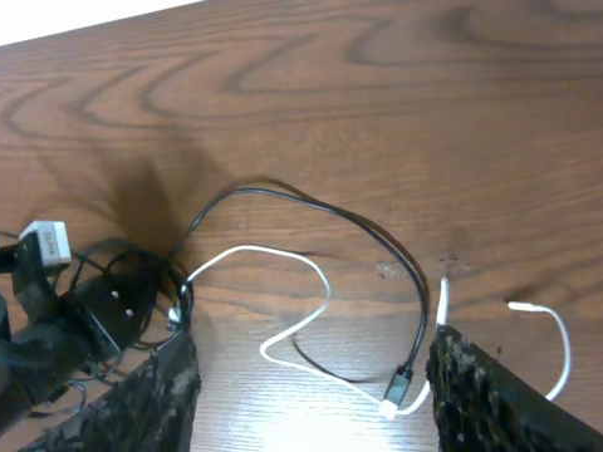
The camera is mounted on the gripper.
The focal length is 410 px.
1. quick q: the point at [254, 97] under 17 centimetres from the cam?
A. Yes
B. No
B
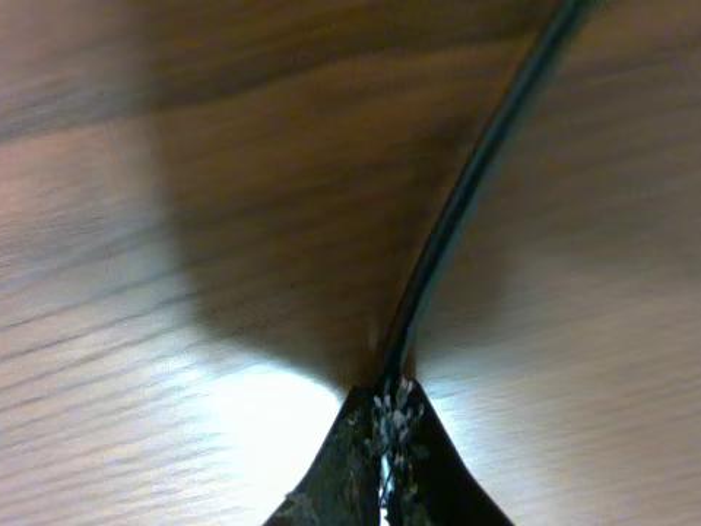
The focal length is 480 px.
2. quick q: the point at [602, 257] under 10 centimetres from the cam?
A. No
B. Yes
B
